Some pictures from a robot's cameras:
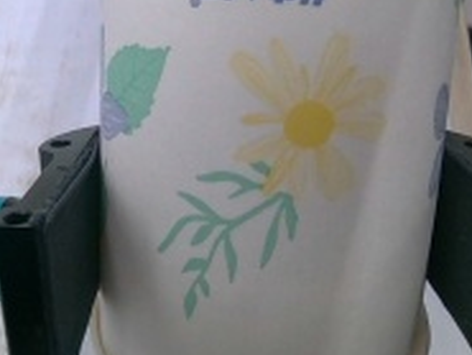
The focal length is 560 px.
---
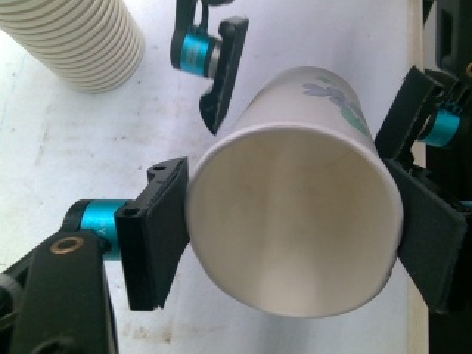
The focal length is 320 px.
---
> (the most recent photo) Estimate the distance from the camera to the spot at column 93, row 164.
Its depth is about 23.8 cm.
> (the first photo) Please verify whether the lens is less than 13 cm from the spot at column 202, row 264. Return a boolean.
True
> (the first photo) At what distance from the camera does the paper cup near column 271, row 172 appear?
That's 7.3 cm.
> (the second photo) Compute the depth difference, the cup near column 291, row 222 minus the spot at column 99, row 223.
The cup near column 291, row 222 is farther by 4.1 cm.
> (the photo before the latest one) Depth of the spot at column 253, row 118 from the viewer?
Around 7.1 cm.
